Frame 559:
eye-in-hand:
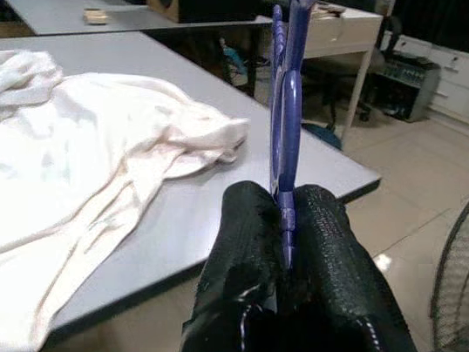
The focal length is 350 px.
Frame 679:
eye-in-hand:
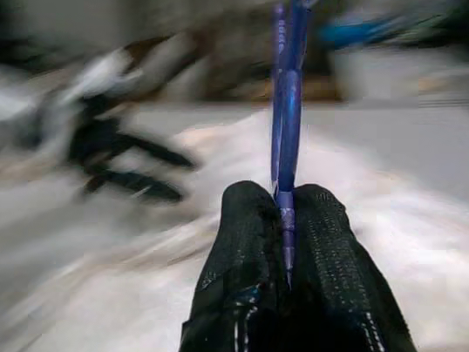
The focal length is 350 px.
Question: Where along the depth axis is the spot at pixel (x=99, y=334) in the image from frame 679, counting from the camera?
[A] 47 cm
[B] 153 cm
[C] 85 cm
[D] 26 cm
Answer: D

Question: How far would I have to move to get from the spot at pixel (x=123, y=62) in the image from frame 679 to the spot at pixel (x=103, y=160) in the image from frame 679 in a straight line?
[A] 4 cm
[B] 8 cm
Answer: B

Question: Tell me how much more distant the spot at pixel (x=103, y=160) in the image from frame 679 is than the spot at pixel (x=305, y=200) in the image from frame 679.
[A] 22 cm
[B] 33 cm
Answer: A

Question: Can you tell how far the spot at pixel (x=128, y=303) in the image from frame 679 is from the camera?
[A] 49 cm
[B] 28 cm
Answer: B

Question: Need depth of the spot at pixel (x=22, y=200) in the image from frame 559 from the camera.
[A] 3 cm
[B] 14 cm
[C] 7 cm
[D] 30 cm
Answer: D

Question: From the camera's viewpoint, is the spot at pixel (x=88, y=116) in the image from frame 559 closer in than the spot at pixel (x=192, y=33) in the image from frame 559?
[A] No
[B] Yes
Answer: B

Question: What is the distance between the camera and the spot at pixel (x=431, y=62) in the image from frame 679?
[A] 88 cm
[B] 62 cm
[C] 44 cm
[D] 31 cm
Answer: A

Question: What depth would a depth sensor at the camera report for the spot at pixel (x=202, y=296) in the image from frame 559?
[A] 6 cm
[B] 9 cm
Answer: A

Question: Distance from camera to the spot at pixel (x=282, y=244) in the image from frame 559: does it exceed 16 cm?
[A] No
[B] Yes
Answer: A

